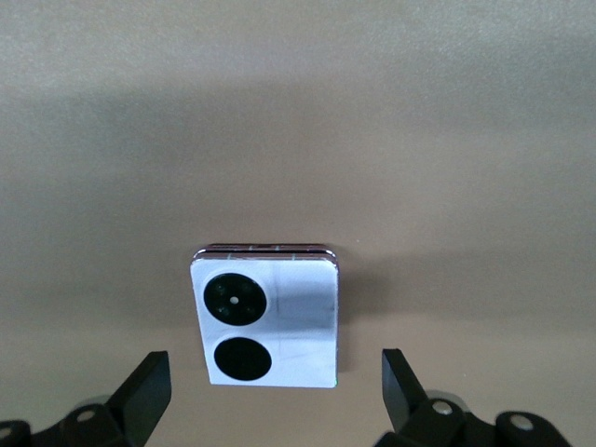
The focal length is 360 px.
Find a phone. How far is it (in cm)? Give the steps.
Location: (267, 297)
Endpoints: (197, 315), (337, 315)
Size in pixels = 337 − 197 = 140 px
Physical size ≈ 7.0 cm
Distance from the camera = focal length × physical size ÷ size in pixels = 360 × 7.0 ÷ 140 = 18.0 cm
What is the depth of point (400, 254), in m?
0.181
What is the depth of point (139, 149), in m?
0.168
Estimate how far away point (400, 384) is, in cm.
12.0
